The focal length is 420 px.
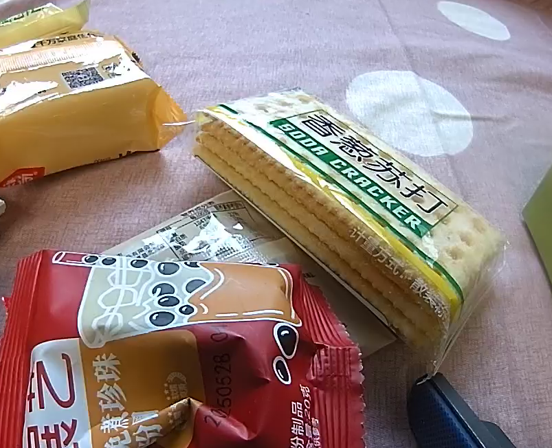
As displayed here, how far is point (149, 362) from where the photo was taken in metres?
0.07

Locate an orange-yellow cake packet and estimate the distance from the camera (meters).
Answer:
(51, 115), 0.126 meters

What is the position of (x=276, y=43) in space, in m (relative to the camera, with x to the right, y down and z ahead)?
(0.002, -0.103, 0.226)

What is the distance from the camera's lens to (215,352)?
0.253 feet

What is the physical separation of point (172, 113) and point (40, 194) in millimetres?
59

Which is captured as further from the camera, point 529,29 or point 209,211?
point 529,29

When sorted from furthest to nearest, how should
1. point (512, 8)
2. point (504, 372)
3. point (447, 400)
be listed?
point (512, 8) > point (504, 372) > point (447, 400)

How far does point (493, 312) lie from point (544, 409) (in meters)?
0.04

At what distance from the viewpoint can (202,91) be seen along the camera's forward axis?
188 mm

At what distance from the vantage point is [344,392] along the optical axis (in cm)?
8.2

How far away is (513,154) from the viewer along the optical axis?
18.7cm

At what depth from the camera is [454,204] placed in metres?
0.13

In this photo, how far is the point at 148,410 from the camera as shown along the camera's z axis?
2.75 inches

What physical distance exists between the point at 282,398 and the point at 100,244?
3.32 inches

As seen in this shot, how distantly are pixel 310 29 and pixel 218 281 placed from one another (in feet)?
0.67

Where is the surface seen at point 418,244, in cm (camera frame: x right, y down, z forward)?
(3.9, 0.5, 11.2)

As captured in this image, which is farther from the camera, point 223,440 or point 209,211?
point 209,211

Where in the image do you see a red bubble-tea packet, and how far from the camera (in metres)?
(168, 376), 0.074 metres

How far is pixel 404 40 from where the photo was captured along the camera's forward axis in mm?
249

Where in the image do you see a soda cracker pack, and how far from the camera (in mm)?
(347, 204), 118 mm
